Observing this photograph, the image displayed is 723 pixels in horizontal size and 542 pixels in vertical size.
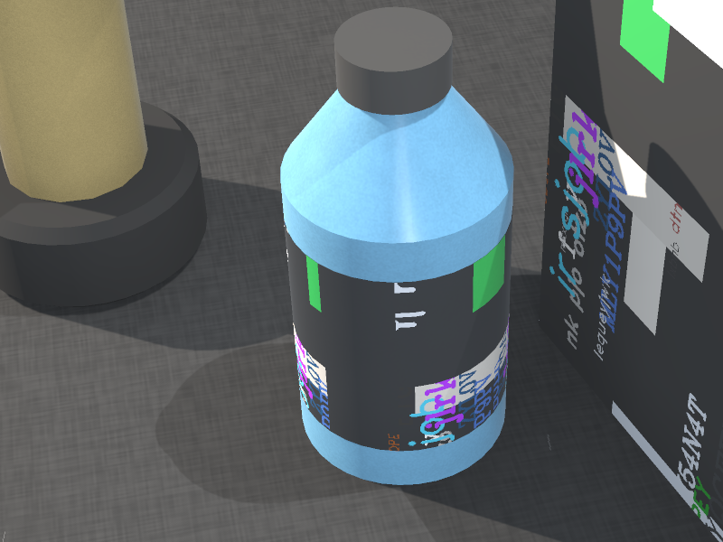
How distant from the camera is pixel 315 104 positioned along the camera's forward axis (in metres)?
0.602

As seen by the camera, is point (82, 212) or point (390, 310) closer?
point (390, 310)

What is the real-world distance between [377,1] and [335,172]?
0.911 feet

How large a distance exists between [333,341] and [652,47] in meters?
0.117

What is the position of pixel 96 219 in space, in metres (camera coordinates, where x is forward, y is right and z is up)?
(0.498, -0.086, 0.017)

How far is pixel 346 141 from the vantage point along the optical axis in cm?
39.4

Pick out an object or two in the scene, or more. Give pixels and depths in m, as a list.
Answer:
- bottle (399, 258): 0.396 m

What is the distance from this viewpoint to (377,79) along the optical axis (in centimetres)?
38.0

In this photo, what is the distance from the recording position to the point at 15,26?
461 millimetres

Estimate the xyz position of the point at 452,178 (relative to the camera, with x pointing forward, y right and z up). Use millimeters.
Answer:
(394, 23, 24)

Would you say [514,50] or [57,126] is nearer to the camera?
[57,126]

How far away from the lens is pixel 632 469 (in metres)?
0.455

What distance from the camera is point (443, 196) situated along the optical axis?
393mm

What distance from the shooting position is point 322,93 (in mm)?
607

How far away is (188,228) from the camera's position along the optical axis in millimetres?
522

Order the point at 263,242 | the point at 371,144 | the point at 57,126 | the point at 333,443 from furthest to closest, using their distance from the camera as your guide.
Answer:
the point at 263,242 → the point at 57,126 → the point at 333,443 → the point at 371,144

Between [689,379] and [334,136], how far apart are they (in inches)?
4.65

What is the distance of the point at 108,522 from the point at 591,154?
6.89 inches
